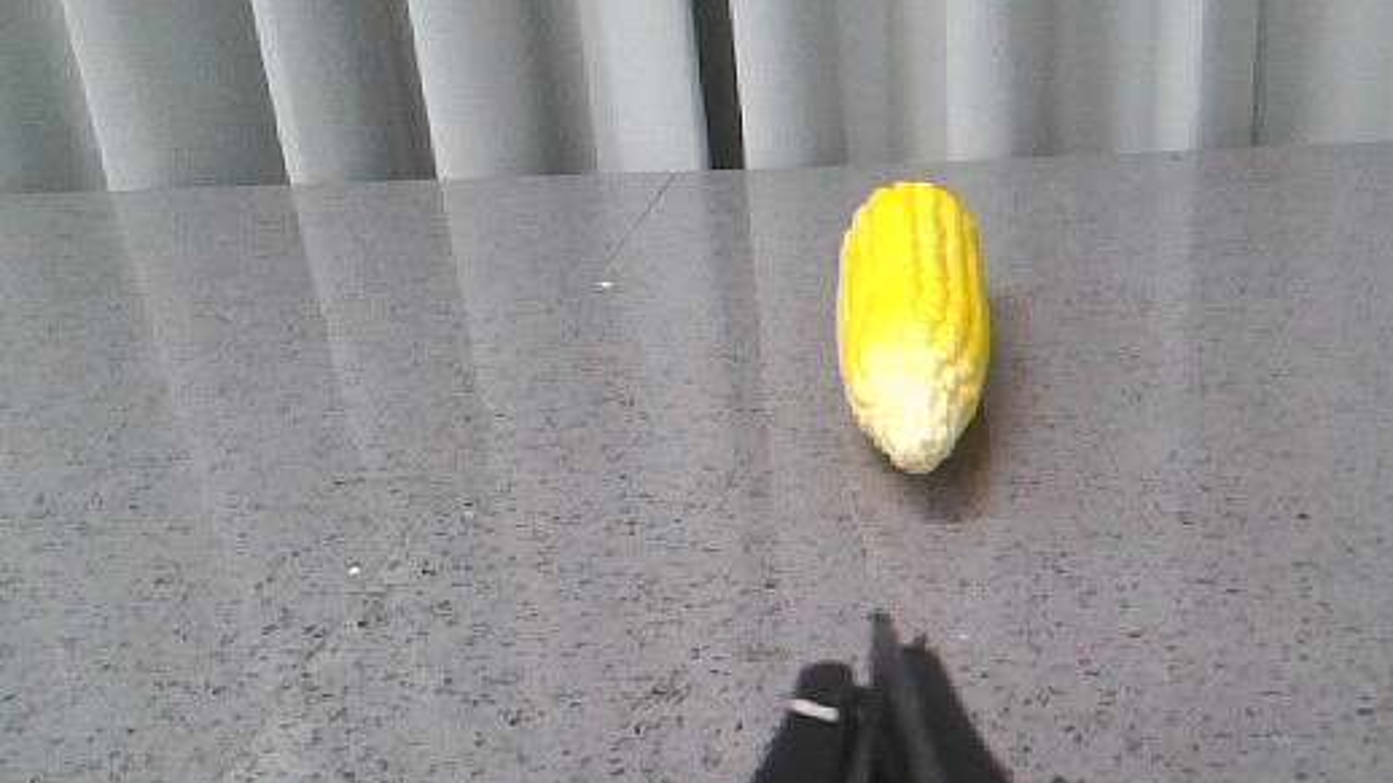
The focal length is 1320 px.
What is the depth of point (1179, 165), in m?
0.688
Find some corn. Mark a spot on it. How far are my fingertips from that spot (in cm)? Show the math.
Where the fingertips would meet: at (885, 760), depth ≈ 11.7 cm
Corn: at (915, 321), depth ≈ 37.0 cm
Ahead = object depth - fingertip depth = 37.0 - 11.7 = 25.3 cm
Right of the fingertips ≈ 1.5 cm
Down from the fingertips ≈ -5.3 cm
Distance = sqrt(ahead^2 + right^2 + down^2) = sqrt(25.3^2 + 1.5^2 + (-5.3)^2) = 25.9 cm
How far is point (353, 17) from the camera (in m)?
0.731
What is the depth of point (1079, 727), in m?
0.265
